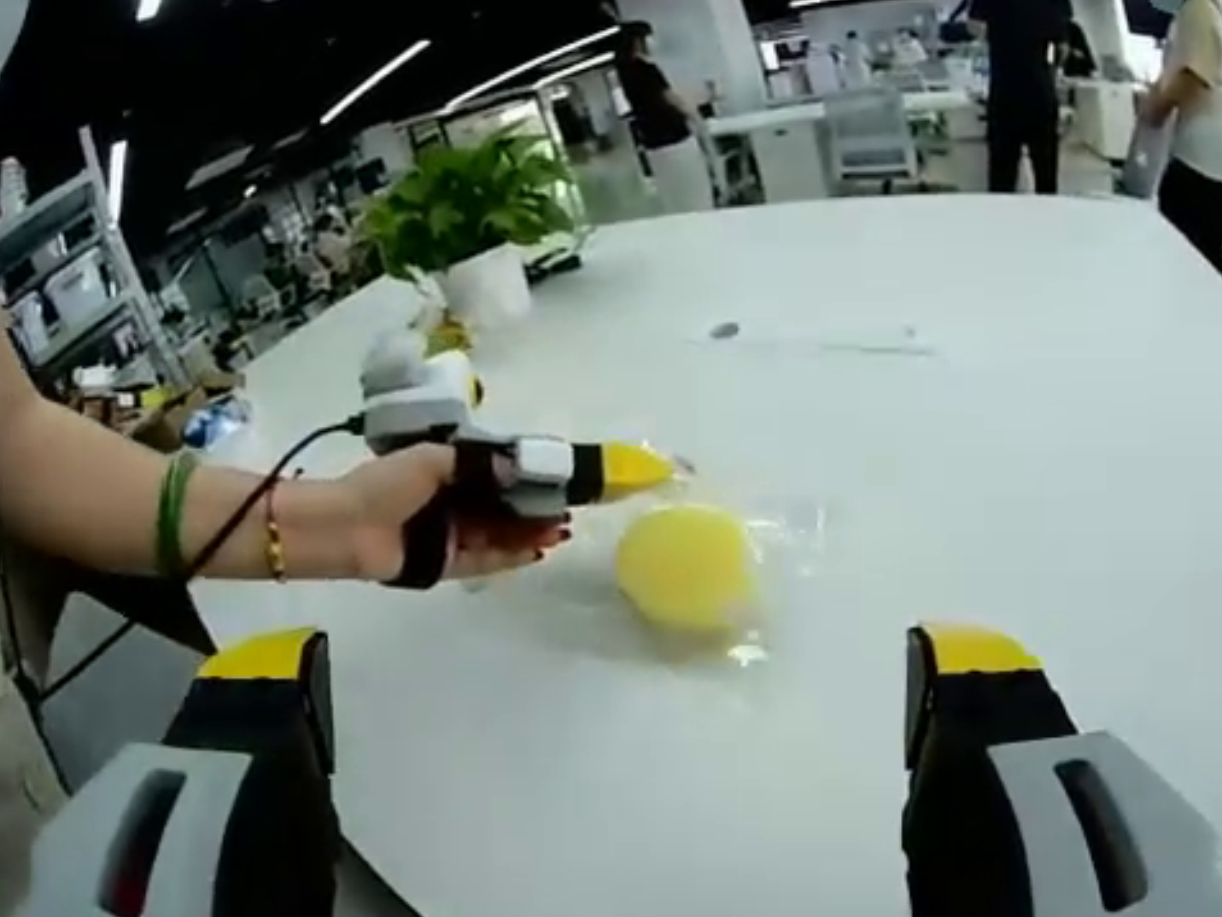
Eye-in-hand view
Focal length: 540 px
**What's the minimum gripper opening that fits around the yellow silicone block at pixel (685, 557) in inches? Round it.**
3 inches.

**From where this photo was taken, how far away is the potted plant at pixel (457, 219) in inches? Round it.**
29 inches.

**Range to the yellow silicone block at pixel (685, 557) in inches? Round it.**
12 inches.

